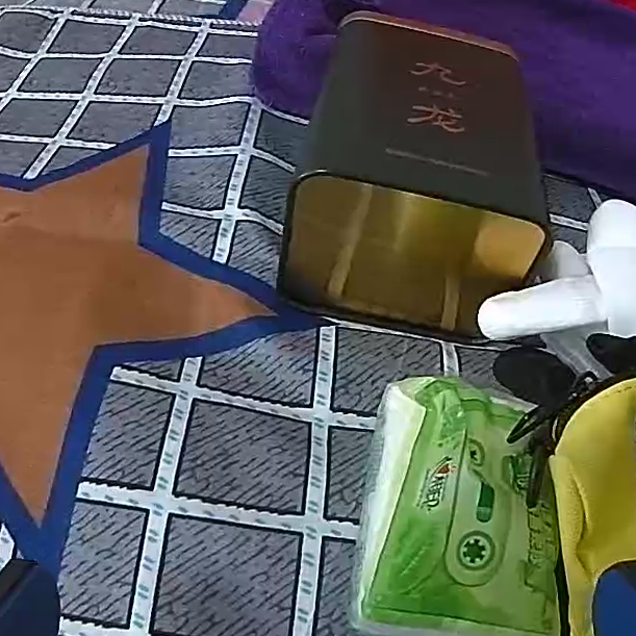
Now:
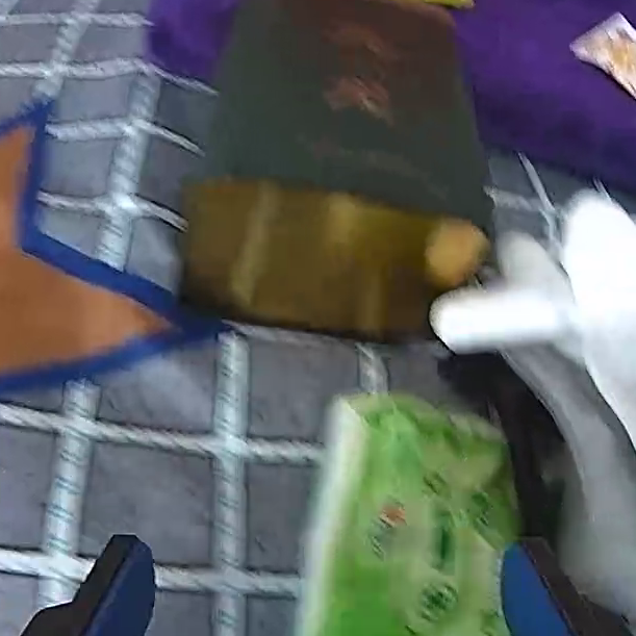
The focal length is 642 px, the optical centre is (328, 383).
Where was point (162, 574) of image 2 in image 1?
[254, 515]
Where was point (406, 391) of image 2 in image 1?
[468, 376]
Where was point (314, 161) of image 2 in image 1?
[397, 166]
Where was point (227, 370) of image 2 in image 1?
[325, 354]
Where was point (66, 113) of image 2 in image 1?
[177, 135]
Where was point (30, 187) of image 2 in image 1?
[147, 195]
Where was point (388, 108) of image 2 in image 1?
[460, 128]
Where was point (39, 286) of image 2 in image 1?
[155, 275]
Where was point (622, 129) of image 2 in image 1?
out of view
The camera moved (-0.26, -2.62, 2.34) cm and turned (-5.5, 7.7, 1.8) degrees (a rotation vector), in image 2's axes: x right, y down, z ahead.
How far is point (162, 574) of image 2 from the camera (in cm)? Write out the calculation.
Match in image 1: (254, 515)
Lens distortion: too large to triangulate
Depth ≈ 15.1 cm
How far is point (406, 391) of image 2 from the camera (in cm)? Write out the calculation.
Match in image 1: (468, 376)
Lens distortion: small
Corrected for the turn = (468, 376) rotated by (5.5, -7.7, -1.8) degrees = (379, 312)
Shift in y = 312 - 391 = -79 px
Pixels from centre = 312 - 383 = -71 px
Depth = (focal length * move down - pixels from centre * move ahead) / shift = (642 * (-2.62) - (-71) * 2.34) / (-79) = (-1682.04 - (-166.14)) / (-79) = -1515.9 / (-79) = 19.2 cm
